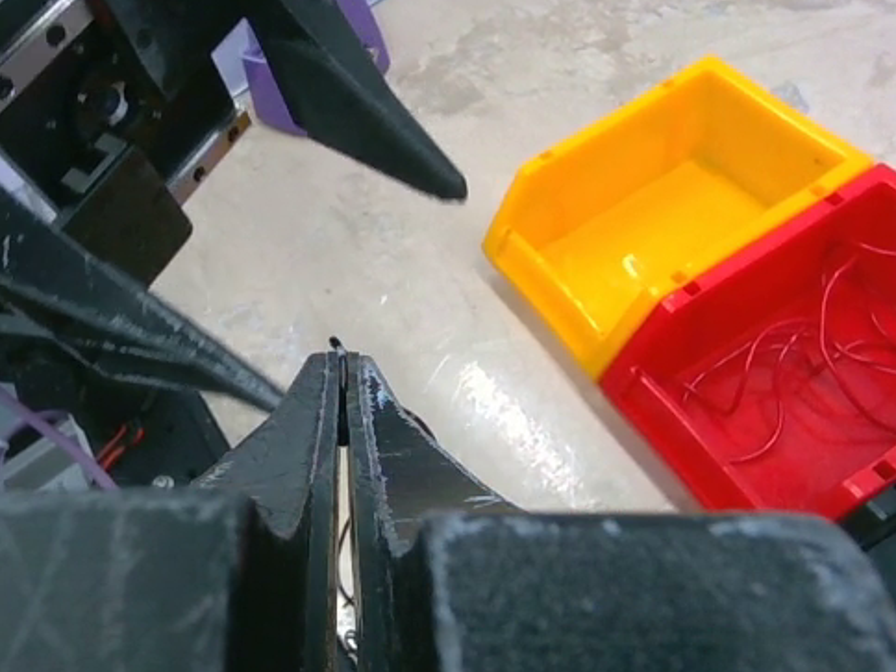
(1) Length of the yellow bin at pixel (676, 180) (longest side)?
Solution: I'd guess 18.0 centimeters.
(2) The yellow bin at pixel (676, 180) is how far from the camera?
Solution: 49.3 centimeters or so.
